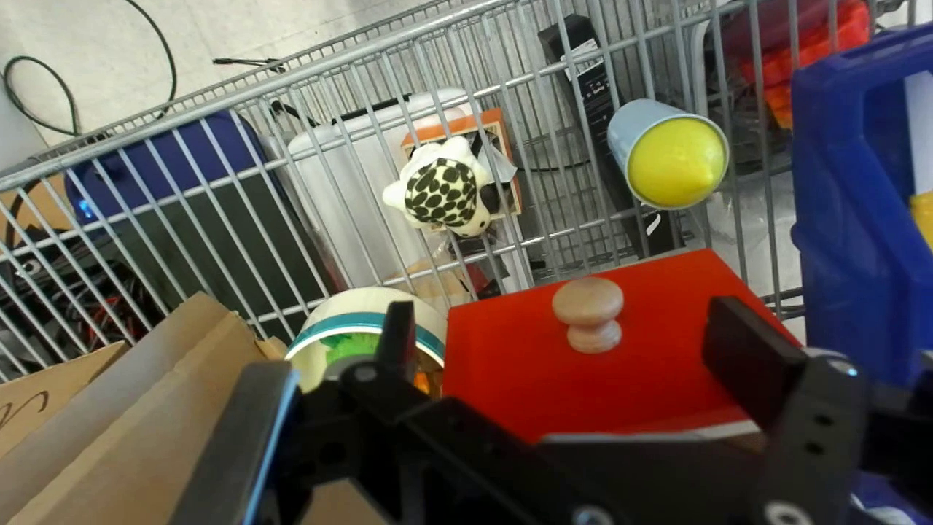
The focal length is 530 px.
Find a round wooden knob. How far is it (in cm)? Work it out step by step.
Pixel: (587, 301)
Opposite edges: (587, 277), (587, 352)
Size in the image = 352 - 277 = 75 px
Actual size: about 2.7 cm
Depth = focal length * actual size / size in the image = 530 * 2.7 / 75 = 19.1 cm
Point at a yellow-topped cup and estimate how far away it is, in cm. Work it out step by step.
Pixel: (668, 144)
Opposite edges: (648, 203), (680, 110)
Size in the image = sqrt((680 - 648)^2 + (203 - 110)^2) = 98 px
Actual size: about 4.6 cm
Depth = focal length * actual size / size in the image = 530 * 4.6 / 98 = 24.9 cm
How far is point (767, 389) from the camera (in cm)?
13.0
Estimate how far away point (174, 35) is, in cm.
96.6
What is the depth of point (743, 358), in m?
0.14
